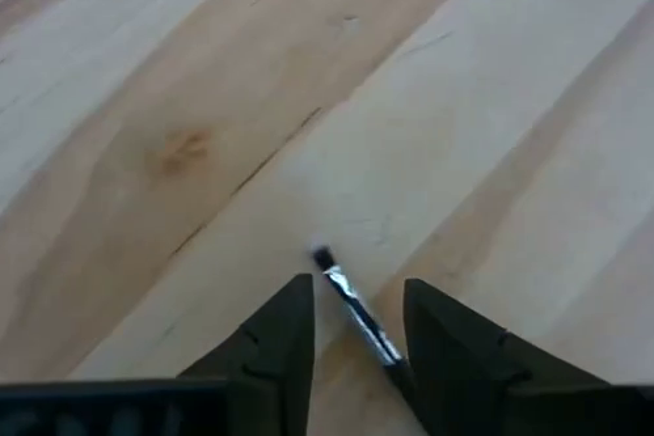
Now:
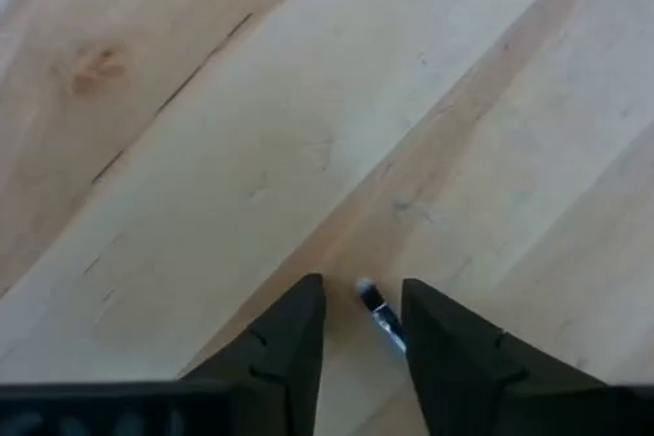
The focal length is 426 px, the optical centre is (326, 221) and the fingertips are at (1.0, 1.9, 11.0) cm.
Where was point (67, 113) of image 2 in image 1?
[155, 190]
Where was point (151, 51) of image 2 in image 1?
[233, 137]
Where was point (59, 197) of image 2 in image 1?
[142, 267]
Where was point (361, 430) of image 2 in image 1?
out of view
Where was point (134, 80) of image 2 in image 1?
[215, 162]
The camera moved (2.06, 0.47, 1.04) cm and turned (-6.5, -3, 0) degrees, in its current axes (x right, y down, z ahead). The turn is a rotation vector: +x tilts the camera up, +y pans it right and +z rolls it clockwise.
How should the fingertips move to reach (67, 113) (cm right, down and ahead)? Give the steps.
In image 1: (155, 190)
Lens distortion: small
Without the rotation = (155, 190) rotated by (6.5, 3, 0) degrees = (178, 142)
Shift in x = 178 - 67 = 111 px
Pixels from centre = 178 - 326 = -148 px
Depth = (focal length * move right - pixels from centre * move ahead) / shift = (426 * 2.06 - (-148) * 1.04) / 111 = (877.56 - (-153.92)) / 111 = 1031.48 / 111 = 9.3 cm
Right of the camera = (x - centre x) * depth / focal length = (67 - 326) * 9.3 / 426 = -5.7 cm
Down from the camera = (y - centre y) * depth / focal length = (113 - 221) * 9.3 / 426 = -2.4 cm
From the fingertips = (right, down, depth) - fingertips = (-5.7, -2.4, 9.3) - (1.0, 1.9, 11.0) = (-6.7, -4.3, -1.7) cm
Is that point where the fingertips would close? no
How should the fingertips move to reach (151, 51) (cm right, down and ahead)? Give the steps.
In image 1: (233, 137)
Lens distortion: small
Without the rotation = (233, 137) rotated by (6.5, 3, 0) degrees = (254, 87)
Shift in x = 254 - 151 = 103 px
Pixels from centre = 254 - 326 = -72 px
Depth = (focal length * move right - pixels from centre * move ahead) / shift = (426 * 2.06 - (-72) * 1.04) / 103 = (877.56 - (-74.88)) / 103 = 952.44 / 103 = 9.2 cm
Right of the camera = (x - centre x) * depth / focal length = (151 - 326) * 9.2 / 426 = -3.8 cm
Down from the camera = (y - centre y) * depth / focal length = (51 - 221) * 9.2 / 426 = -3.7 cm
From the fingertips = (right, down, depth) - fingertips = (-3.8, -3.7, 9.2) - (1.0, 1.9, 11.0) = (-4.8, -5.6, -1.8) cm
Is that point where the fingertips would close? no
